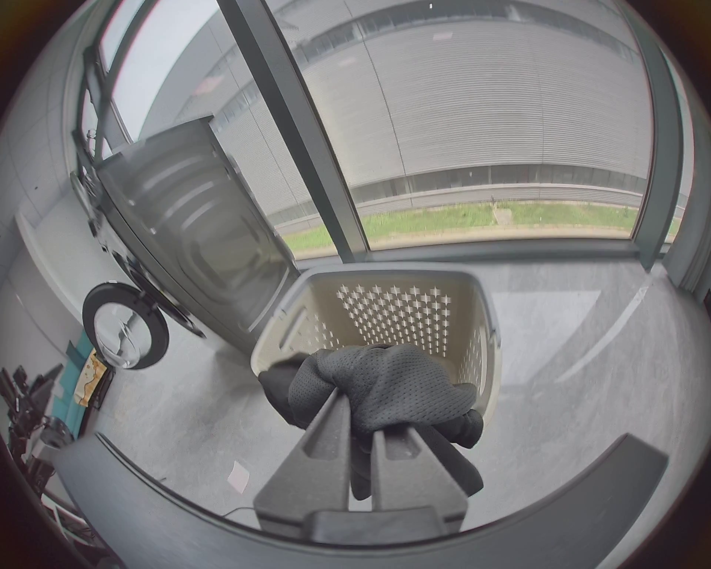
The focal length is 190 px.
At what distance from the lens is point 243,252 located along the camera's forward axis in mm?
530

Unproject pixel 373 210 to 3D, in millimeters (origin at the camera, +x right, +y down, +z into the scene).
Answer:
(72, -310, 783)

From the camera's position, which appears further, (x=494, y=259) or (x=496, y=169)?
(x=494, y=259)

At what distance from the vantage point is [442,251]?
77.3cm

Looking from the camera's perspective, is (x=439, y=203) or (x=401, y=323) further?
(x=439, y=203)

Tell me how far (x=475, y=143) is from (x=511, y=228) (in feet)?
1.23

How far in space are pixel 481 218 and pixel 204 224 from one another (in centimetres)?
93.1

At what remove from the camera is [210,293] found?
432mm

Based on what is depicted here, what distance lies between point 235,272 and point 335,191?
1.464 feet

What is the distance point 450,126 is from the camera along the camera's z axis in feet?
1.50

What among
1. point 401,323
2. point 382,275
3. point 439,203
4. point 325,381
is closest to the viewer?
point 325,381

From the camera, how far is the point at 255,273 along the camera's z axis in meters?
0.57

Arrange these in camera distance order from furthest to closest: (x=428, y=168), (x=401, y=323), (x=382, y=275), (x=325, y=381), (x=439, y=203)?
(x=439, y=203)
(x=428, y=168)
(x=401, y=323)
(x=382, y=275)
(x=325, y=381)

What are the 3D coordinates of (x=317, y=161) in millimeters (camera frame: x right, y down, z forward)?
(-130, -409, 570)

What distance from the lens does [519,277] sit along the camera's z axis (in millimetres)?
611

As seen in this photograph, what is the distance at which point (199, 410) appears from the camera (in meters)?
0.65

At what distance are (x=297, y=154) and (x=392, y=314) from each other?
0.57 meters

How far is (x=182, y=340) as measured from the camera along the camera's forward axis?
43.88 inches

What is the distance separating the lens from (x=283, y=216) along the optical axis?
35.15 inches

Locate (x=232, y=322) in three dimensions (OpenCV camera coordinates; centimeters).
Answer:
(-35.5, 10.9, 48.8)

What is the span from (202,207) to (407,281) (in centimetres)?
54.2

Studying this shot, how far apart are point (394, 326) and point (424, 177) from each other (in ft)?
1.75

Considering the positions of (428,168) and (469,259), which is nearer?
(428,168)
